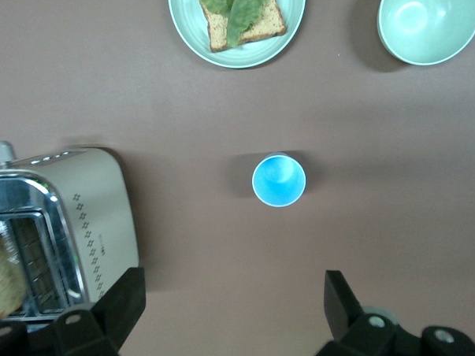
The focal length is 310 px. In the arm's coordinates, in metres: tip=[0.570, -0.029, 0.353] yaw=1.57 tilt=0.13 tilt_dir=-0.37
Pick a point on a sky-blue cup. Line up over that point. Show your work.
Sky-blue cup: pixel (279, 177)
Where the gripper would land: (258, 163)
Offset right in the picture ≈ 0.035 m
Offset up in the picture ≈ -0.025 m
Picture right, in the arm's axes = (cos(yaw), sin(yaw)) = (cos(1.57), sin(1.57)) = (0.001, 1.000)
Picture up, in the arm's axes = (-sin(yaw), cos(yaw)) = (-1.000, 0.001)
Move = offset right · picture right + offset up · picture up = 0.035 · (0.001, 1.000) + (-0.025) · (-1.000, 0.001) = (0.025, 0.035) m
New position = tip + move = (0.570, -0.029) + (0.025, 0.035) = (0.595, 0.006) m
Length of the move = √(0.025² + 0.035²) = 0.043 m
Already lined up (within 0.02 m)? 0.043 ≥ 0.02, so no
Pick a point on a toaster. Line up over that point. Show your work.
Toaster: pixel (67, 228)
Where the gripper would land: (258, 163)
Offset right in the picture ≈ -0.229 m
Offset up in the picture ≈ -0.047 m
Picture right, in the arm's axes = (cos(yaw), sin(yaw)) = (cos(1.57), sin(1.57)) = (0.001, 1.000)
Picture up, in the arm's axes = (-sin(yaw), cos(yaw)) = (-1.000, 0.001)
Move = offset right · picture right + offset up · picture up = -0.229 · (0.001, 1.000) + (-0.047) · (-1.000, 0.001) = (0.047, -0.229) m
New position = tip + move = (0.570, -0.029) + (0.047, -0.229) = (0.617, -0.258) m
Length of the move = √(0.047² + (-0.229)²) = 0.234 m
Already lined up (within 0.02 m)? 0.234 ≥ 0.02, so no
